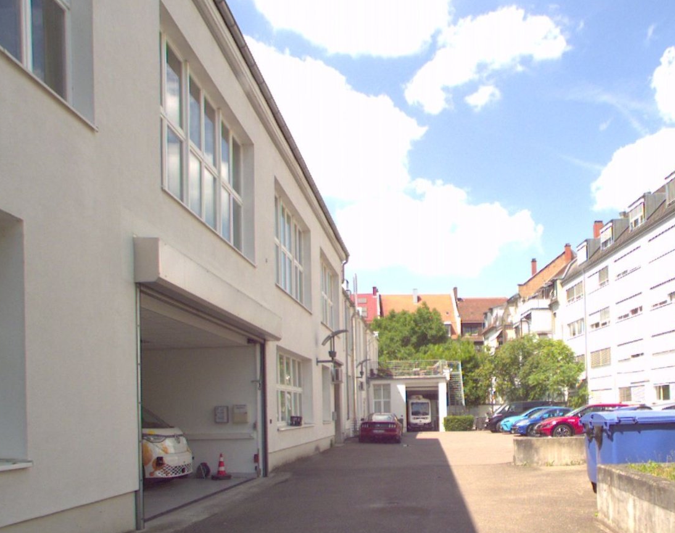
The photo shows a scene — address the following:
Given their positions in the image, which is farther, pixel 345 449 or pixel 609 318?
pixel 609 318

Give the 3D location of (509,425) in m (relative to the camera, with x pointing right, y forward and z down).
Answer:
(9.85, 32.10, 8.74)

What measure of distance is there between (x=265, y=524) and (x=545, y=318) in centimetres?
5265

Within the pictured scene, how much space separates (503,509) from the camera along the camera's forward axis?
7673 mm

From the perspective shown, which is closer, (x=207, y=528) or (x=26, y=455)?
(x=26, y=455)

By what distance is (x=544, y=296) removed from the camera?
58.8 meters

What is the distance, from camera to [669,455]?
662cm

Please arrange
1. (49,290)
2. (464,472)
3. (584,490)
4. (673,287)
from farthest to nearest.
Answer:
(673,287) > (464,472) > (584,490) > (49,290)

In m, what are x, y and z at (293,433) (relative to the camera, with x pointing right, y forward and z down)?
(-1.23, 16.66, 4.63)

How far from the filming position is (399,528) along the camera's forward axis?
271 inches

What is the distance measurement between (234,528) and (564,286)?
51.1 metres

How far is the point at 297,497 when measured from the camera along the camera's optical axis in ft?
32.9

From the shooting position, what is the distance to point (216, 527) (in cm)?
747

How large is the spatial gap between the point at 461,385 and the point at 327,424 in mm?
28211

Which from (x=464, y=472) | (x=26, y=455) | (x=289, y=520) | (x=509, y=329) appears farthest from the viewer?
(x=509, y=329)

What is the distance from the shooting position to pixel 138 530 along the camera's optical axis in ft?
24.8

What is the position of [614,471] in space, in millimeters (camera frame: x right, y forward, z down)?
(3000, 5879, 2124)

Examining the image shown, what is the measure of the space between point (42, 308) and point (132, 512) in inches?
115

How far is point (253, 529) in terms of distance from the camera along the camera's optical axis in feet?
23.6

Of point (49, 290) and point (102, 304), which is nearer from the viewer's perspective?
point (49, 290)

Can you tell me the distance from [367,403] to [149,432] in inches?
1258

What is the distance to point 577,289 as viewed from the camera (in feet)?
167

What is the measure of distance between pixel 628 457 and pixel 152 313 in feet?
23.9
